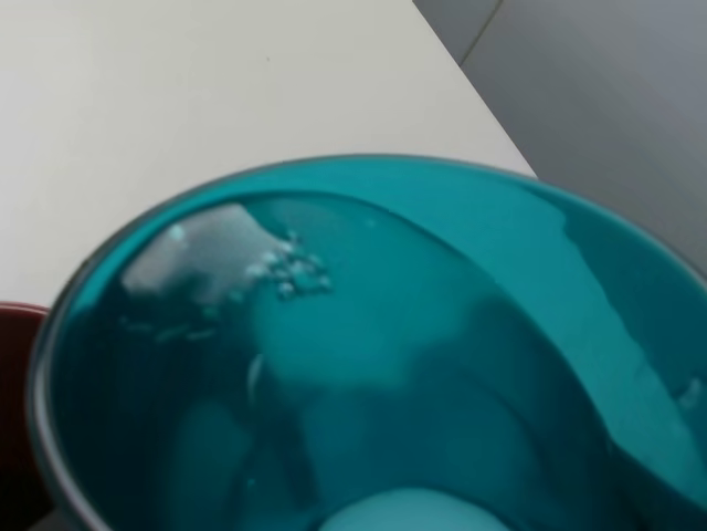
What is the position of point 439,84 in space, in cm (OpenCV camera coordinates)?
(6.1, -13.4, 49.5)

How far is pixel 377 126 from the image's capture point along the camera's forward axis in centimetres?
43.9

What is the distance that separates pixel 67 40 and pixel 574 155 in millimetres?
424

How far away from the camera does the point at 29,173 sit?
319 millimetres

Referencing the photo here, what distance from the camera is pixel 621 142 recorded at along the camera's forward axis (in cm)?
56.9

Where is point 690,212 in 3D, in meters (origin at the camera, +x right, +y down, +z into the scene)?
(0.265, -0.043, 0.538)

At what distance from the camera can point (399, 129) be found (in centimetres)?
44.7

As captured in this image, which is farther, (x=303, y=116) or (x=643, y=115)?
(x=643, y=115)

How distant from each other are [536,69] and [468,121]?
17.1 cm

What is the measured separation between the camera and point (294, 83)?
430 millimetres

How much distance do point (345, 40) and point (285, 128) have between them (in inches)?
4.43

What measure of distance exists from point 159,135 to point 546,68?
38.3cm

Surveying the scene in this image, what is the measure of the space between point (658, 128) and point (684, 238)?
0.295 feet

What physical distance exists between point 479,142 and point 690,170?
0.183 metres

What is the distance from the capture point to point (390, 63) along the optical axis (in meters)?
0.485

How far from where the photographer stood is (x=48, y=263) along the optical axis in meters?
0.298

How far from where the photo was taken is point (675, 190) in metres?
0.544

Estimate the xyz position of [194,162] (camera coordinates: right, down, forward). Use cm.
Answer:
(-8.6, -5.6, 36.2)

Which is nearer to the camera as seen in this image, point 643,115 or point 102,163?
point 102,163

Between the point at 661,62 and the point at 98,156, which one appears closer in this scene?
the point at 98,156

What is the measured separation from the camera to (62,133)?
1.111ft
